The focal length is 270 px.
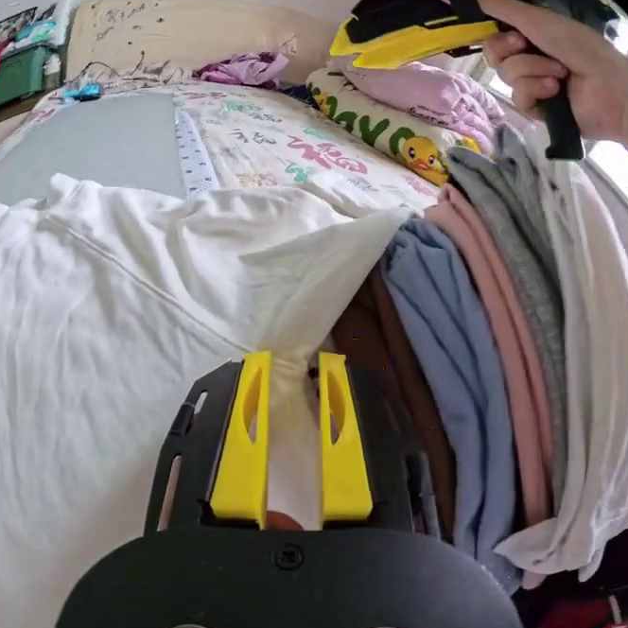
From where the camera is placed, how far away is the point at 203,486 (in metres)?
0.057

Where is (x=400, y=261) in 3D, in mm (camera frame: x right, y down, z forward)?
(77, -48, 231)

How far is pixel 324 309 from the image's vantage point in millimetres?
208

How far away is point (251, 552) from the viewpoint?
0.128 feet

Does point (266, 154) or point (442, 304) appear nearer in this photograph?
point (442, 304)

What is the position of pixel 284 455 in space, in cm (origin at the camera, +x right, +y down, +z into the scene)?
(-1.8, 8.9, 15.1)

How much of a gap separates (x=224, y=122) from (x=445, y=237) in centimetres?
70.5

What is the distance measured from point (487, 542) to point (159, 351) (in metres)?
0.289

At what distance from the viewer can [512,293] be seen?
0.178m

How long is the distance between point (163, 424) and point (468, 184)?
327 millimetres

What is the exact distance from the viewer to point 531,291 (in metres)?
0.168

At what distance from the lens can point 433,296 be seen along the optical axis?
216mm

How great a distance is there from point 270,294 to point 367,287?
86 millimetres

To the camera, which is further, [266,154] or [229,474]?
[266,154]

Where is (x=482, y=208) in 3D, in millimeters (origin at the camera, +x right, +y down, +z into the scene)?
(156, -101, 210)

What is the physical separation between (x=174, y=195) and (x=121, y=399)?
287 mm

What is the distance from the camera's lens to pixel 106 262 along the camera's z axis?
0.611ft

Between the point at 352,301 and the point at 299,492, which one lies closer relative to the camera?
the point at 299,492

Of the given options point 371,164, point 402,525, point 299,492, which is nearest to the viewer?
point 402,525

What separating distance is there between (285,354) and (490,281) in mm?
178

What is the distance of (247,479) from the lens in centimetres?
6.1

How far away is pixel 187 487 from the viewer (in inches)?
2.22

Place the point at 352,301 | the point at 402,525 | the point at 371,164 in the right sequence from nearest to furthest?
1. the point at 402,525
2. the point at 352,301
3. the point at 371,164
